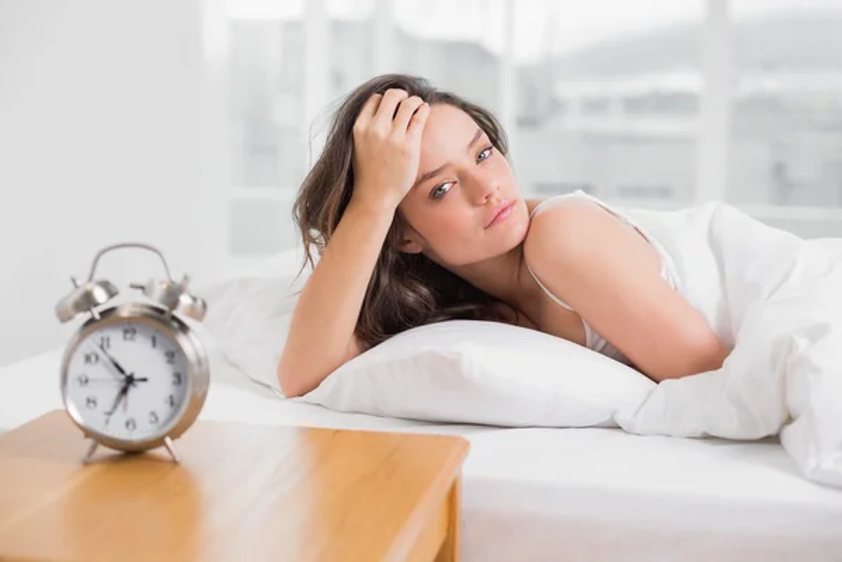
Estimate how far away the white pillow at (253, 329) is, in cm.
213.1
